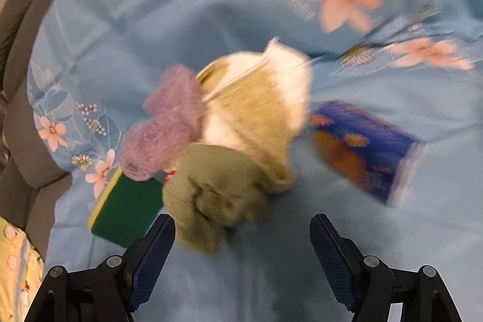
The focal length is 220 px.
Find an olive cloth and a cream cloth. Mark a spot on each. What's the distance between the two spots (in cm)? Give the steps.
Olive cloth: at (215, 196), depth ≈ 15.8 cm
Cream cloth: at (259, 106), depth ≈ 17.5 cm
Offset across the image ≈ 7.7 cm
Depth offset = 17.5 - 15.8 = 1.7 cm
Straight-line distance = √(offset across the image² + depth offset²) = √(7.7² + 1.7²) = 7.9 cm
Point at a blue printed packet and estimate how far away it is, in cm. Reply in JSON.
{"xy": [366, 149], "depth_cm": 11.2}
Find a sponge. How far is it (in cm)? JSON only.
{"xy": [126, 207], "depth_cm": 20.8}
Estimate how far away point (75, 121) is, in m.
0.362
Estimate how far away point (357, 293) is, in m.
0.060
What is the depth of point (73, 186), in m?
0.402
